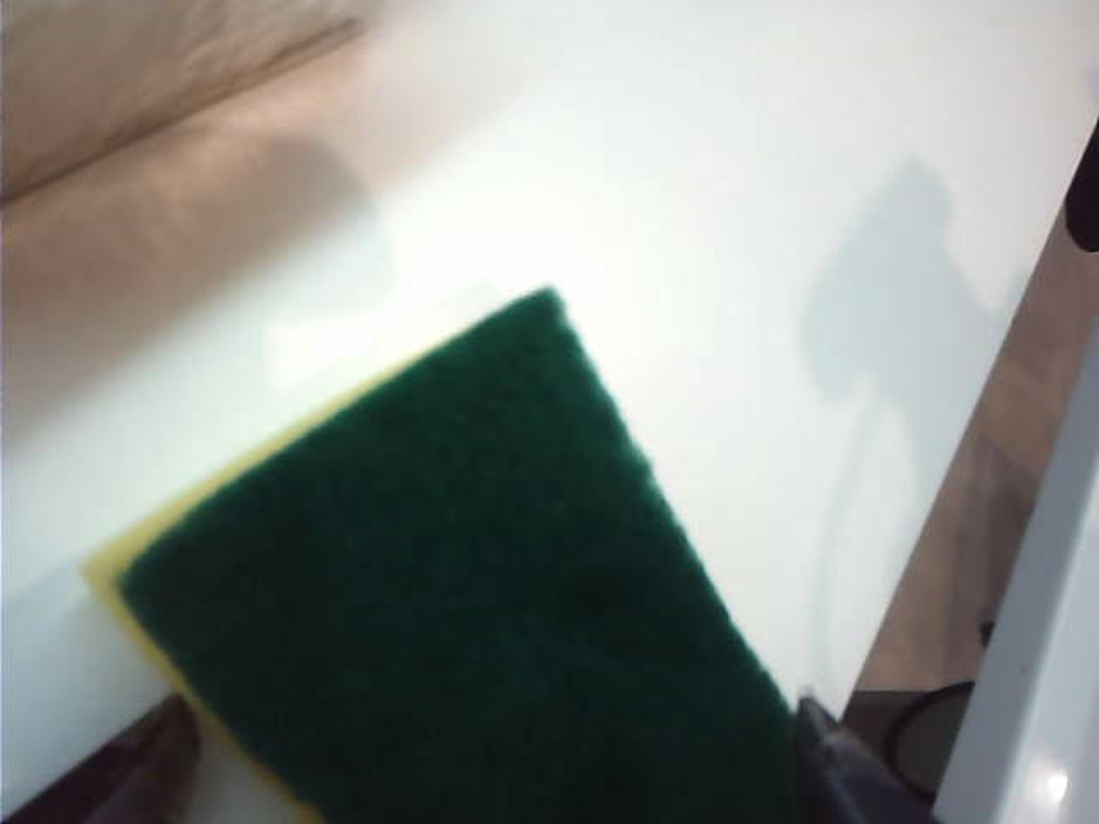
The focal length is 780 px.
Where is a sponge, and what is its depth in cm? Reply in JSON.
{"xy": [443, 610], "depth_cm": 12.1}
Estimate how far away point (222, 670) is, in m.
0.11
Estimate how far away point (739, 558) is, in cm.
16.9
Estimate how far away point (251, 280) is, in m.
0.12
